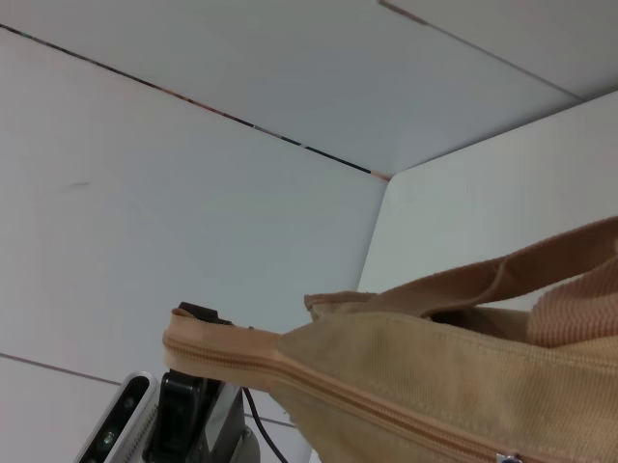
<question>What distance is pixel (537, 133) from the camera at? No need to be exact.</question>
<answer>Roughly 59 centimetres.</answer>
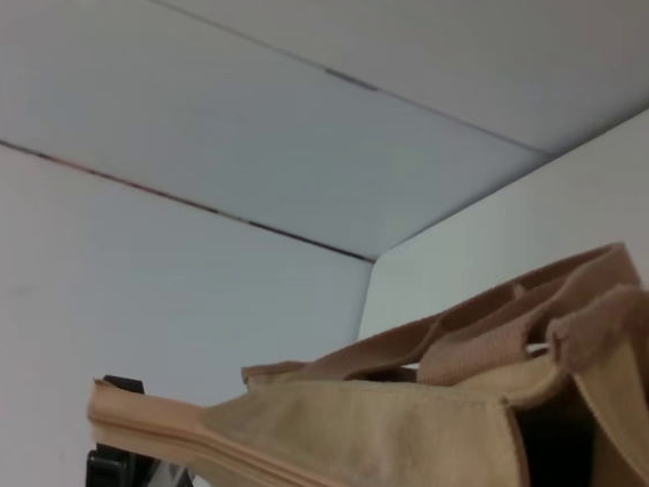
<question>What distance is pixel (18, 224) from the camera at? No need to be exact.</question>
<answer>Roughly 84 centimetres.</answer>
